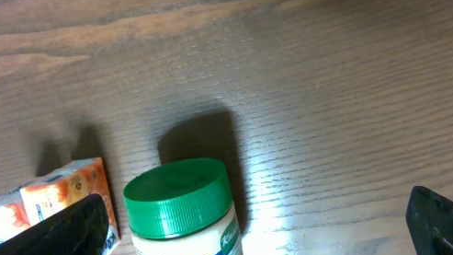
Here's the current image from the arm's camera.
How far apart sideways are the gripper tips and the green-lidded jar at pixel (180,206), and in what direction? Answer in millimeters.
left by 38

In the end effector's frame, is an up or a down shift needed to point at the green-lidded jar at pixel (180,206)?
down

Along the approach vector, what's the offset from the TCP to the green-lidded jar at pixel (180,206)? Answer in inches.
2.1

